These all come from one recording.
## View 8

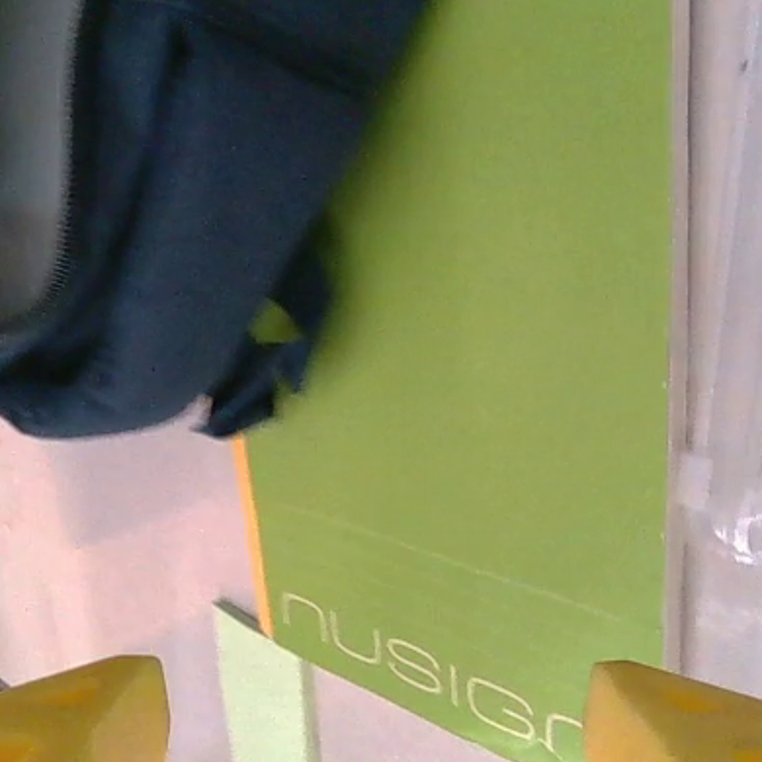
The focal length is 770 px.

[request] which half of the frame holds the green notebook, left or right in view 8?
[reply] Right
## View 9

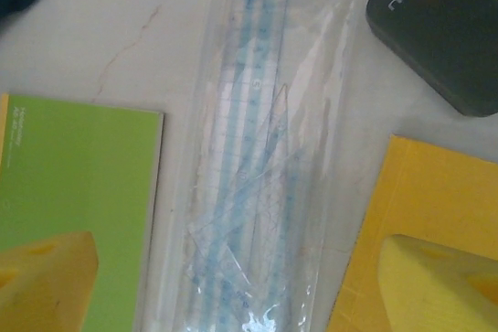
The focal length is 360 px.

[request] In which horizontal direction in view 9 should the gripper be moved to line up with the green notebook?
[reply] Left
